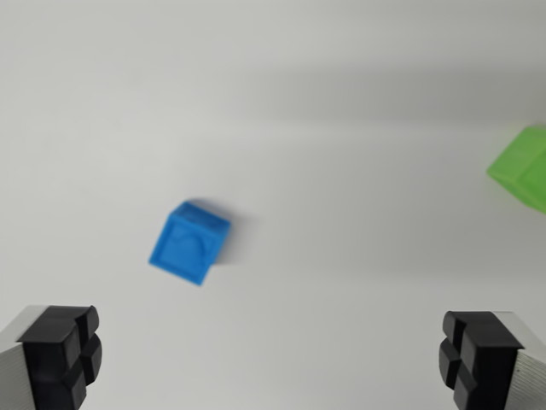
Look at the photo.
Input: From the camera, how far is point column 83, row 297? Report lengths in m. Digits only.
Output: 0.469
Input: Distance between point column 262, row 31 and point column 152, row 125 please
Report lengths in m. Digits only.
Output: 0.136
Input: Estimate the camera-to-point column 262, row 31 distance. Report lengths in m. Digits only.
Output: 0.393
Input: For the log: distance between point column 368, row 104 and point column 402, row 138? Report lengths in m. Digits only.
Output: 0.046
